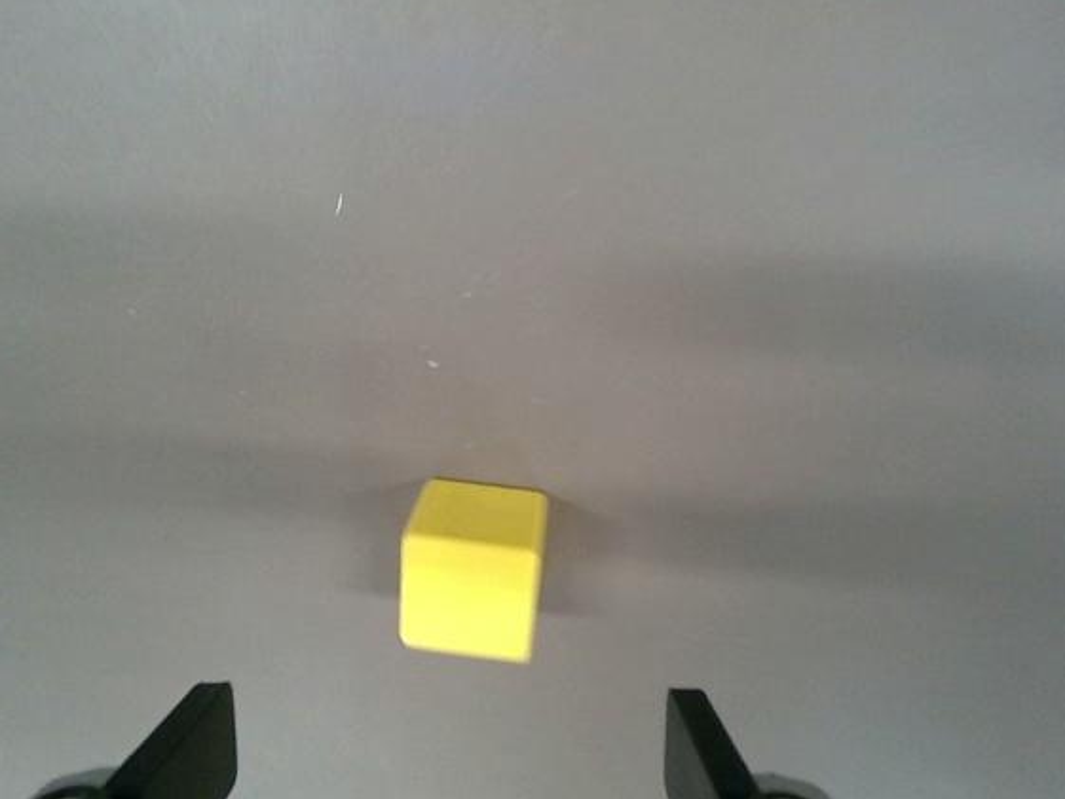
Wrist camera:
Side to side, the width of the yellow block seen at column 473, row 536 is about 4.9 centimeters.
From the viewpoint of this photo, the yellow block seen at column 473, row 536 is 26.2 centimeters away.
